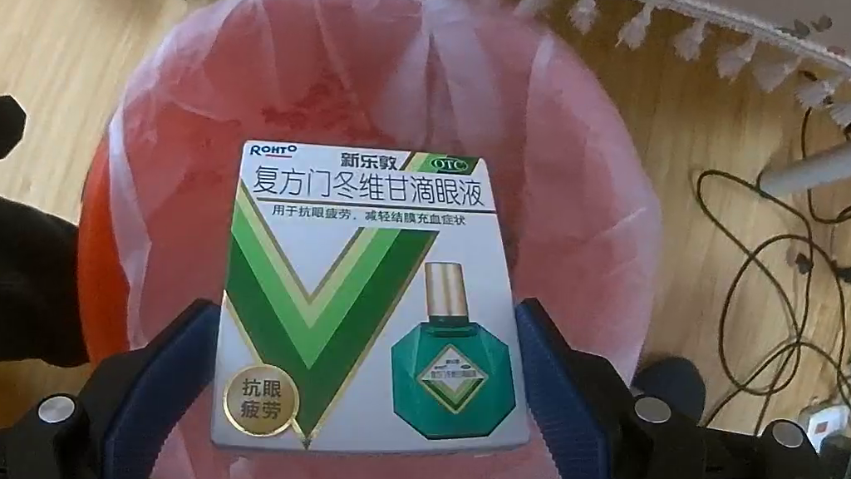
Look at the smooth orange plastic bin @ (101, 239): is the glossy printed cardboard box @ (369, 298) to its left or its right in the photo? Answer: right
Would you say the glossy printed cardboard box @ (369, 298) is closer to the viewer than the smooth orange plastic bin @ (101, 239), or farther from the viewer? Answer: closer
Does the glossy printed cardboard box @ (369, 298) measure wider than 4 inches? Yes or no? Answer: no
